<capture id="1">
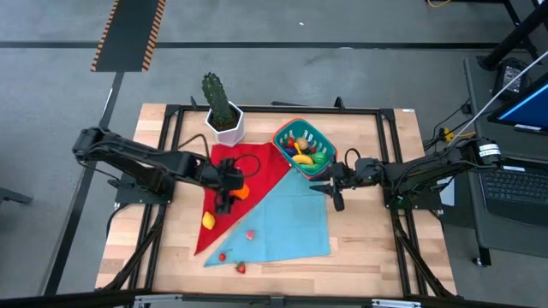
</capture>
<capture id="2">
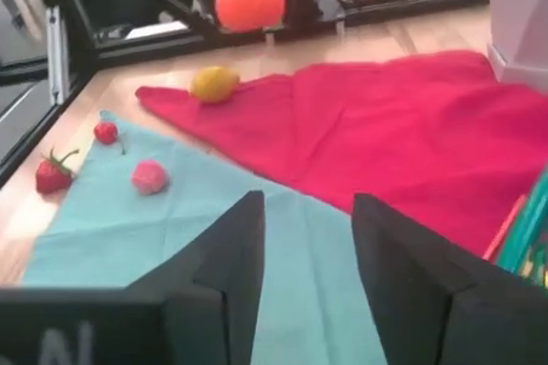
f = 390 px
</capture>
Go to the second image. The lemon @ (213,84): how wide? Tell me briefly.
About 0.05 meters across.
